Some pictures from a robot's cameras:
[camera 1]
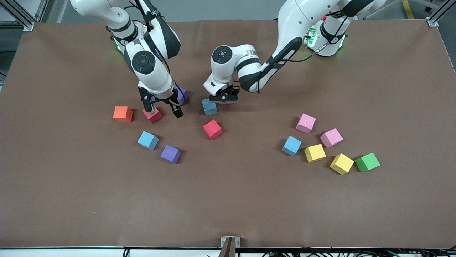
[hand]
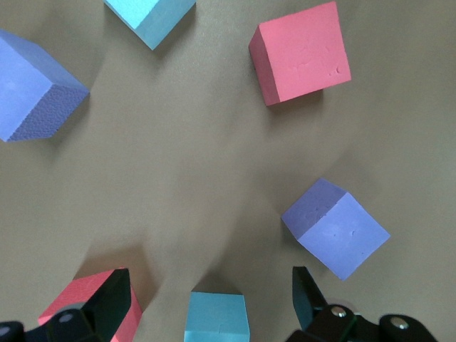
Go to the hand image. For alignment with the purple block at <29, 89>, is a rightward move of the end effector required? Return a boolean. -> false
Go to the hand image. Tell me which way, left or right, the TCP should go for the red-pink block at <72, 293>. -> It's left for the red-pink block at <72, 293>.
